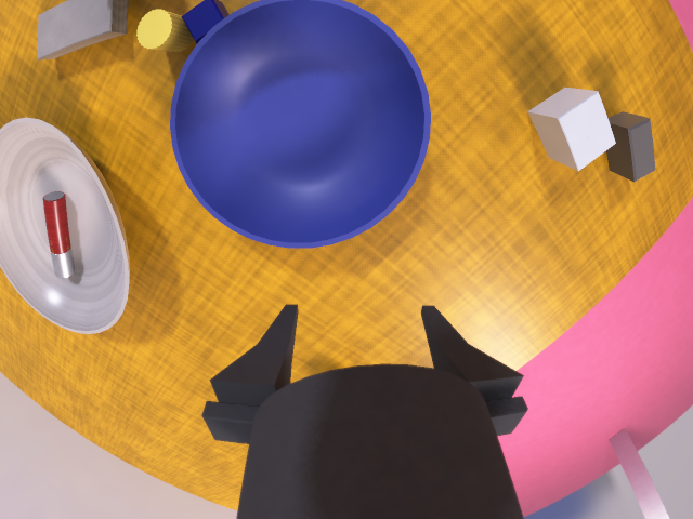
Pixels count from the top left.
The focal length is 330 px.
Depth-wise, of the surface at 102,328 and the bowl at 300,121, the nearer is the bowl at 300,121.
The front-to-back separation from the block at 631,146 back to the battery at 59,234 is 1.4in.
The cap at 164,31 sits 4.5in from the camera.
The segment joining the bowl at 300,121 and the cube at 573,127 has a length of 5.7in.
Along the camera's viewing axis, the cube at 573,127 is 5.2in out.
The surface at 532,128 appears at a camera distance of 6.5in.
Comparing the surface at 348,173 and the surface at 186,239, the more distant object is the surface at 186,239.
